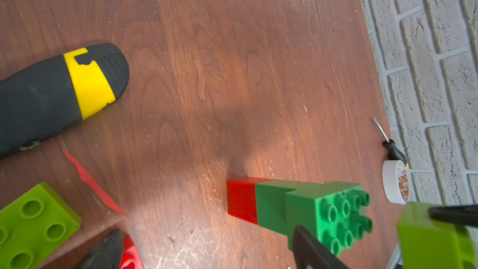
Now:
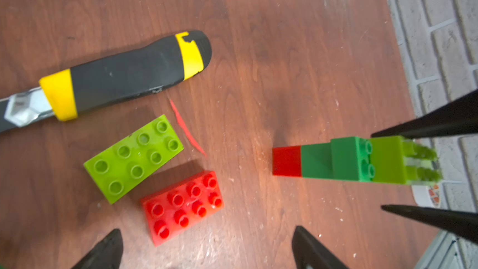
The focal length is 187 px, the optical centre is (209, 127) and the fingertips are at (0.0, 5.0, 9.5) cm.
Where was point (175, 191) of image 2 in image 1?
out of view
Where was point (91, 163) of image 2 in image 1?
out of view
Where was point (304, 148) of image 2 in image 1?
[259, 188]
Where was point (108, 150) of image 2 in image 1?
out of view
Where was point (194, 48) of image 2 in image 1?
[96, 71]
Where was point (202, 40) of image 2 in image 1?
[111, 57]
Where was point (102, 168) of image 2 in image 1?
out of view
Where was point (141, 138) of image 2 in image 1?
out of view
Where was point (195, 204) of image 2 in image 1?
out of view
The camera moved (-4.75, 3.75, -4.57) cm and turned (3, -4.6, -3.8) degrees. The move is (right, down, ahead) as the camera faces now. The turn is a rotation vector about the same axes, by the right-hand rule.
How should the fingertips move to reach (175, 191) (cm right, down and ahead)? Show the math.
In image 1: out of view, so can't triangulate
Depth: about 14.5 cm
Right of the camera: about -2.7 cm
Down from the camera: about 4.7 cm
From the fingertips = (right, down, depth) - fingertips = (-2.7, 4.7, 14.5) - (0.0, 5.0, 9.5) = (-2.7, -0.3, 5.0) cm
Between the fingers? no
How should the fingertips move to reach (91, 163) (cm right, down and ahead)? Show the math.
In image 1: out of view, so can't triangulate
Depth: about 12.2 cm
Right of the camera = (x - centre x) * depth / focal length = (91 - 209) * 12.2 / 187 = -7.7 cm
Down from the camera = (y - centre y) * depth / focal length = (163 - 127) * 12.2 / 187 = 2.3 cm
From the fingertips = (right, down, depth) - fingertips = (-7.7, 2.3, 12.2) - (0.0, 5.0, 9.5) = (-7.7, -2.7, 2.7) cm
Between the fingers? no
